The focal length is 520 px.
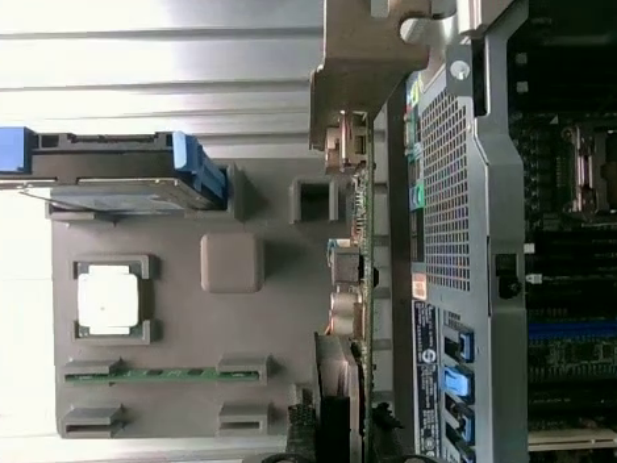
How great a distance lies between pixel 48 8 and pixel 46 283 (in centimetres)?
20.7

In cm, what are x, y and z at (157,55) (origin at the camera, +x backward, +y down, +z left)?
(-40.0, -13.2, 11.4)

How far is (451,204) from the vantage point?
0.925ft

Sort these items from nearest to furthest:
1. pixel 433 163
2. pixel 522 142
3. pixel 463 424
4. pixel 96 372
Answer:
pixel 463 424, pixel 433 163, pixel 96 372, pixel 522 142

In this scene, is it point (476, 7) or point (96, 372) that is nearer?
point (476, 7)

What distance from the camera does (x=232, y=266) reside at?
0.248 m

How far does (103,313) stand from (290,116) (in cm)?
20.0

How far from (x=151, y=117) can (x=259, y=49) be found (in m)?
0.097

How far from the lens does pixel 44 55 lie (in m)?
0.400

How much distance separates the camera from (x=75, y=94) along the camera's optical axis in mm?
398

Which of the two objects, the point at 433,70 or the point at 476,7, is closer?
the point at 476,7

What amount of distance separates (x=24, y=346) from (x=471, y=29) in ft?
1.217

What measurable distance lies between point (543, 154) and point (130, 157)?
28.8cm

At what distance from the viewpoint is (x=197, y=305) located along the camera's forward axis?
38.5 centimetres

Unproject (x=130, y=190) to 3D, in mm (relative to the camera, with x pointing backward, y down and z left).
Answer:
(-261, -20, 88)

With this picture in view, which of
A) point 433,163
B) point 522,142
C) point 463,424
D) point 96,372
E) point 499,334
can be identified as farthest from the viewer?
point 522,142

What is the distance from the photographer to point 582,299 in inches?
14.79

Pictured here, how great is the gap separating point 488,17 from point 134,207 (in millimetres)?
229

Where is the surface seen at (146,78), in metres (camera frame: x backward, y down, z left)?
(-0.400, -0.115, 0.122)

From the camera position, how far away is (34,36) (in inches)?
15.77

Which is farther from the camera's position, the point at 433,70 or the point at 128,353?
the point at 128,353

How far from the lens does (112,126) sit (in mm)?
397

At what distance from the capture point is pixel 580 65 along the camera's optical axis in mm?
383
